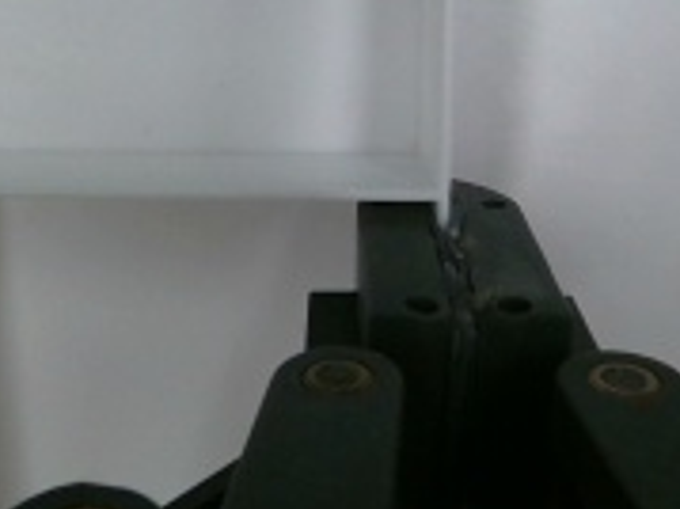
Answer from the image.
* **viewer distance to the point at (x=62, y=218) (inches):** 7.0
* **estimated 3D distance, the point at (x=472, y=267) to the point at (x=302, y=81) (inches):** 3.3
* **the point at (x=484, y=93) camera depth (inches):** 6.6
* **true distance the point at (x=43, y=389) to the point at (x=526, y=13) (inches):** 5.2
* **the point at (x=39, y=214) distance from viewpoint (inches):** 7.0
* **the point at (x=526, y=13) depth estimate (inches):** 6.5
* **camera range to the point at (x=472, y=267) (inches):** 3.9
